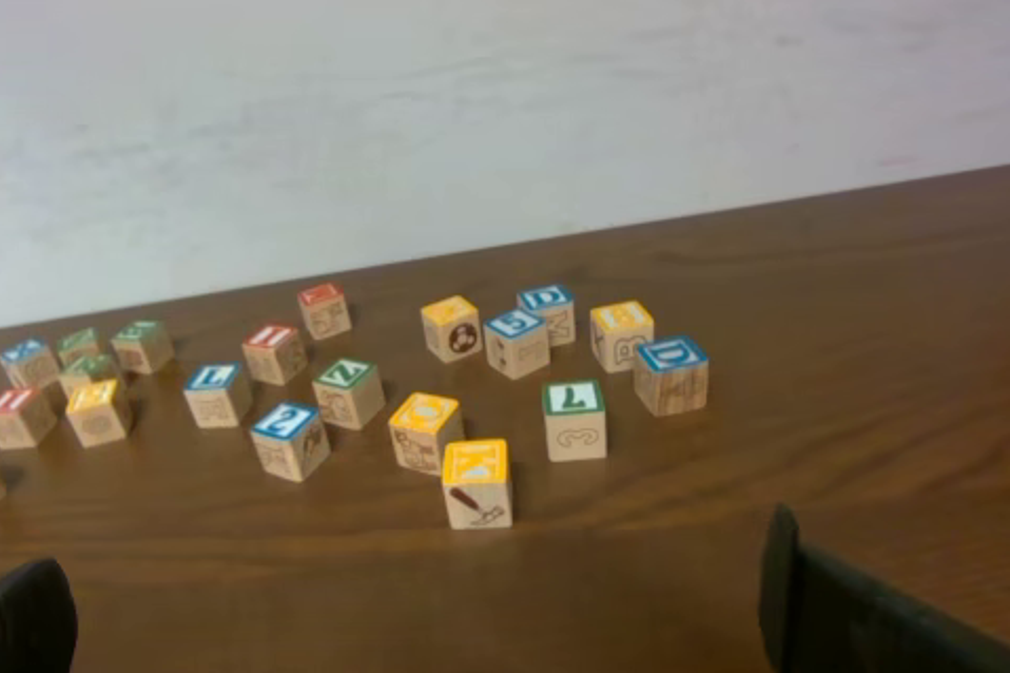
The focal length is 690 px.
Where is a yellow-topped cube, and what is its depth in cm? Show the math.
Location: (426, 420)
Edges: (415, 470), (434, 396)
Size in pixels = √((434 - 415)² + (470 - 396)²) = 76 px
Physical size ≈ 4.1 cm
Depth = focal length · physical size / size in pixels = 690 · 4.1 / 76 = 37.2 cm
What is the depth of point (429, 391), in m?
0.439
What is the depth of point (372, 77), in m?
0.542
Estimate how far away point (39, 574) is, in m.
0.088
